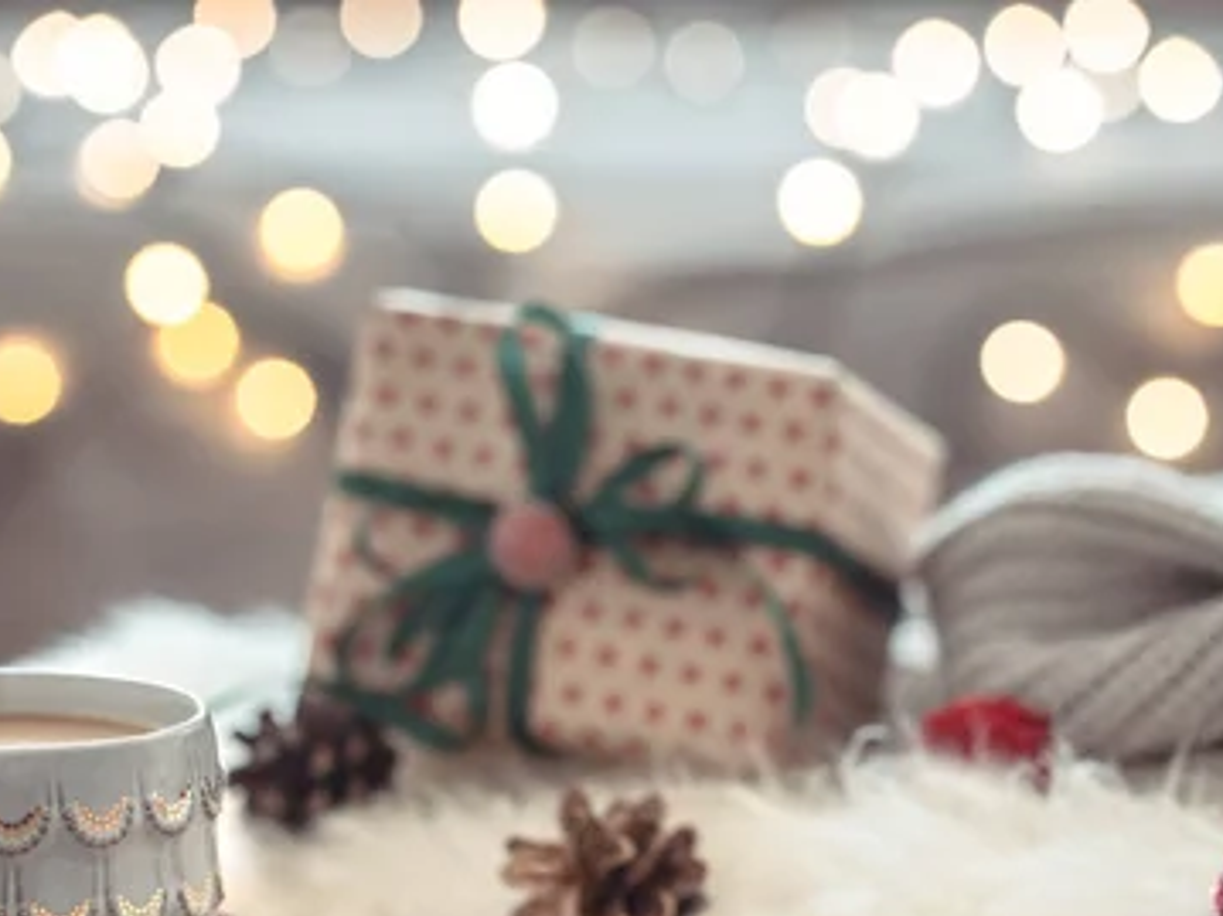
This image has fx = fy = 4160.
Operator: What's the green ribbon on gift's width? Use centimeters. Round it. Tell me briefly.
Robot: Somewhere near 14cm.
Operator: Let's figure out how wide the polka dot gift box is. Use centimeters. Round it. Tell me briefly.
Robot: Somewhere near 16cm.
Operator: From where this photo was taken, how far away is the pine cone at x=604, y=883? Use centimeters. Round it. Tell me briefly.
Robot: About 98cm from the camera.
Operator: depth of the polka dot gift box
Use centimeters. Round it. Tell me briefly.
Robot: Estimated at 115cm.
